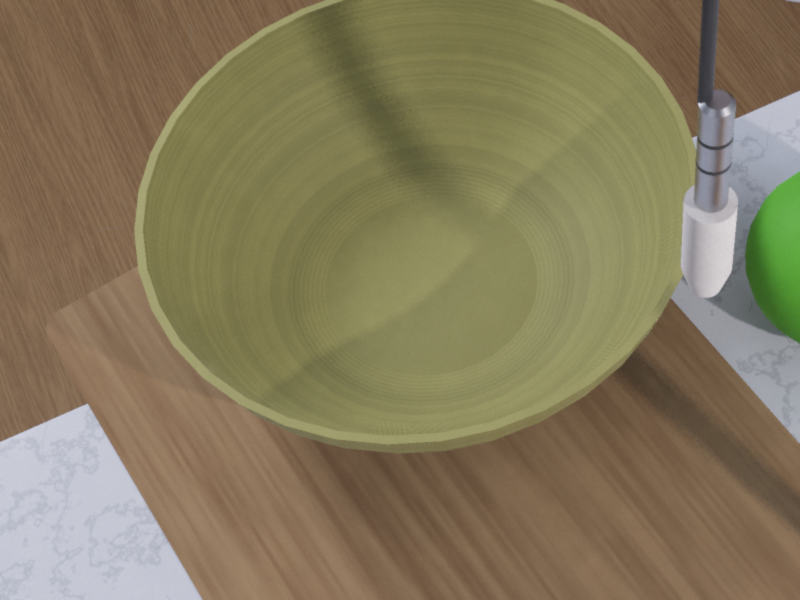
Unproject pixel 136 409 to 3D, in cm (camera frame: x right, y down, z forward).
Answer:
(-9.7, 4.0, 59.7)

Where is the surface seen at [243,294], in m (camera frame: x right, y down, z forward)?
(-0.058, -0.002, 0.597)

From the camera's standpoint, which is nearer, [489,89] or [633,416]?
[633,416]

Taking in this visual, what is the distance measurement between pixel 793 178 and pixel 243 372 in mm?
201

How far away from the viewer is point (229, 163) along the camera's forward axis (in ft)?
2.002

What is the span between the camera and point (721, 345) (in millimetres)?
583

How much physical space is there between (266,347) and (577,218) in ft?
0.413

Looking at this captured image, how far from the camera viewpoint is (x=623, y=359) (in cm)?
51.8

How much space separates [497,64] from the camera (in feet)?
2.033

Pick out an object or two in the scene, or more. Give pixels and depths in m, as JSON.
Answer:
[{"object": "bowl", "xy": [416, 218], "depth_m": 0.623}]

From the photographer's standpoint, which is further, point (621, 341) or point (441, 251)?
point (441, 251)

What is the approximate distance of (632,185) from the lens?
58.8 cm

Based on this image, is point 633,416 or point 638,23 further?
point 638,23

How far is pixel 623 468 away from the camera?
56.0 cm

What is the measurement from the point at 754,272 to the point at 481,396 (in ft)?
0.342

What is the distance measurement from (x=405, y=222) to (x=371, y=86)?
0.181 feet

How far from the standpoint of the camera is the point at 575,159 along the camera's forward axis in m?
0.610

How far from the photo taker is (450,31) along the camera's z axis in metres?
0.618
